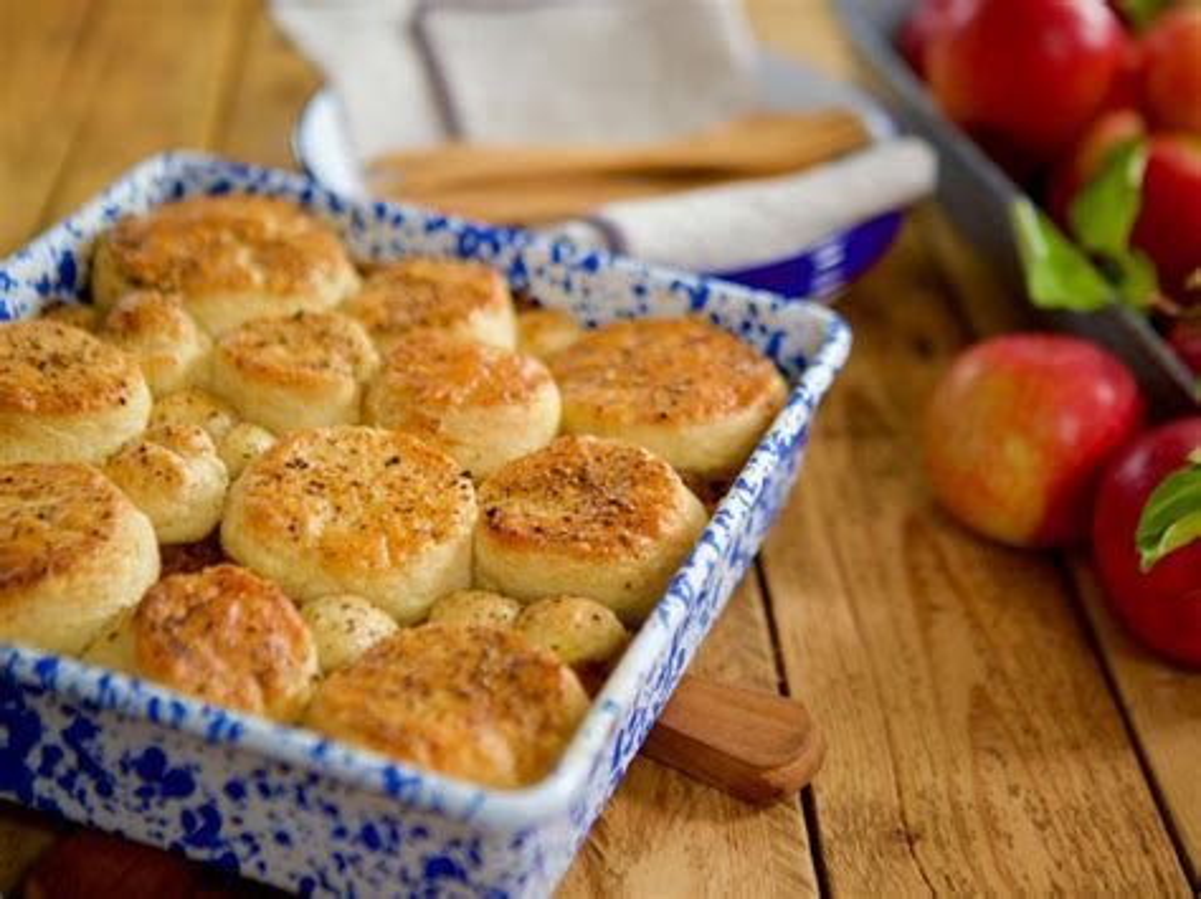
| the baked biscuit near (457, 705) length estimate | 2.7 inches |
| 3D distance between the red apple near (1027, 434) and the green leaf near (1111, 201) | 4.1 inches |
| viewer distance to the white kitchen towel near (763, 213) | 35.3 inches |
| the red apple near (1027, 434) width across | 2.9 inches |
